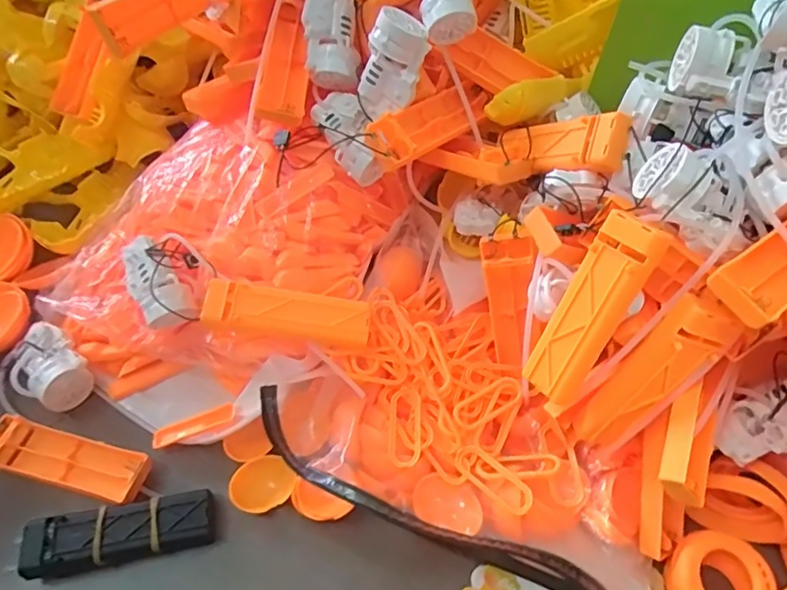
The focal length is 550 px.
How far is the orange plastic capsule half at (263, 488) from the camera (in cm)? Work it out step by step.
Opposite edges: (228, 484), (295, 484)
Physical size: about 4.6 cm
Apparent size = 295 - 228 = 67 px
Depth = focal length * physical size / apparent size = 550 * 4.6 / 67 = 37.8 cm
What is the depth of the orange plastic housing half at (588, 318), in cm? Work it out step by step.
Opposite edges: (644, 222), (541, 392)
Physical size: about 11.1 cm
Apparent size = sqrt((644 - 541)^2 + (392 - 222)^2) = 199 px
Depth = focal length * physical size / apparent size = 550 * 11.1 / 199 = 30.7 cm
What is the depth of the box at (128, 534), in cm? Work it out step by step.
Opposite edges: (18, 555), (216, 517)
Physical size: about 12.7 cm
Apparent size = sqrt((216 - 18)^2 + (555 - 517)^2) = 202 px
Depth = focal length * physical size / apparent size = 550 * 12.7 / 202 = 34.6 cm
